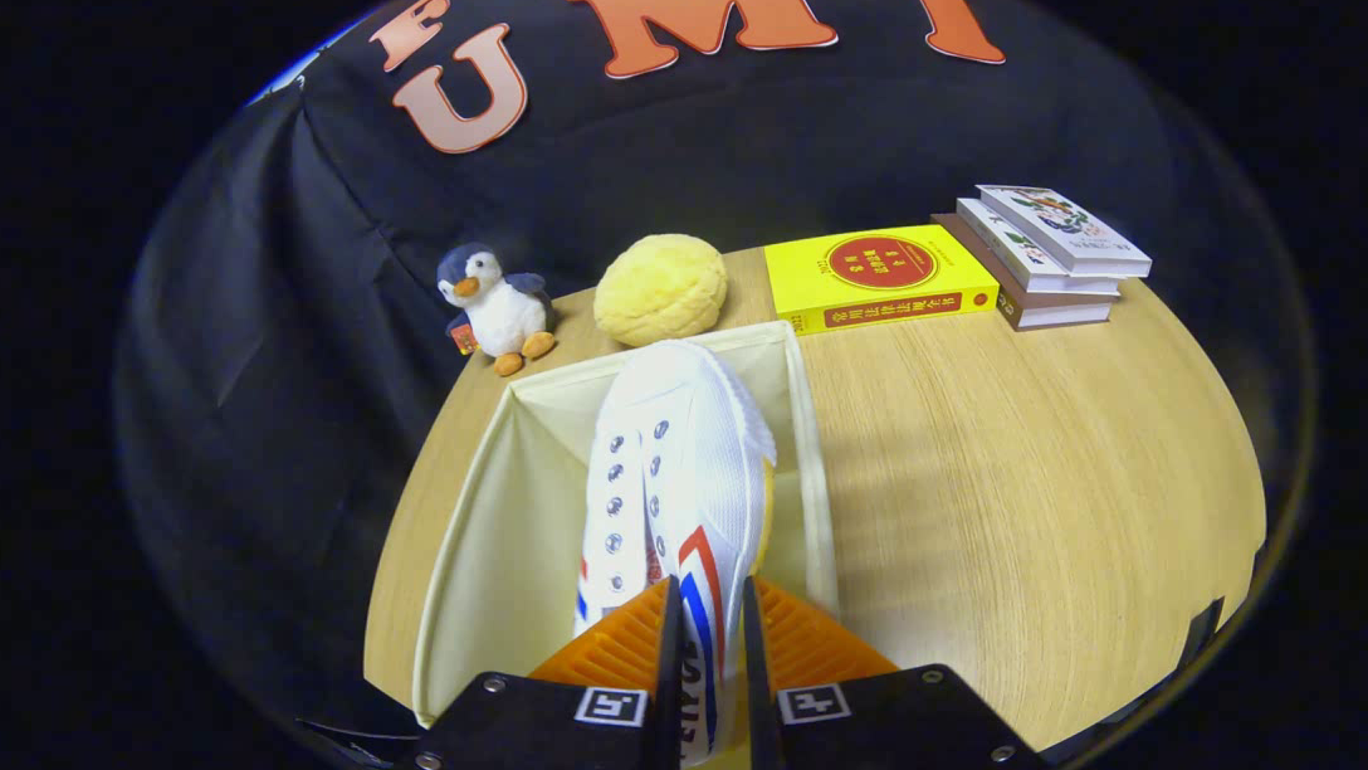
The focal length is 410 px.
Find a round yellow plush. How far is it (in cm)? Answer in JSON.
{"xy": [660, 288], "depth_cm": 42.7}
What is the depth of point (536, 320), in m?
0.558
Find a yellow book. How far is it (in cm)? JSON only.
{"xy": [878, 277], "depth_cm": 42.2}
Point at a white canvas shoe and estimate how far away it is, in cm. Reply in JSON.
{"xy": [677, 474], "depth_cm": 16.1}
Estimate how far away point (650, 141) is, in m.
0.515
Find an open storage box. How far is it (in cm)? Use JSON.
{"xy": [494, 537], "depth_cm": 22.7}
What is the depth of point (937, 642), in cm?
21.4
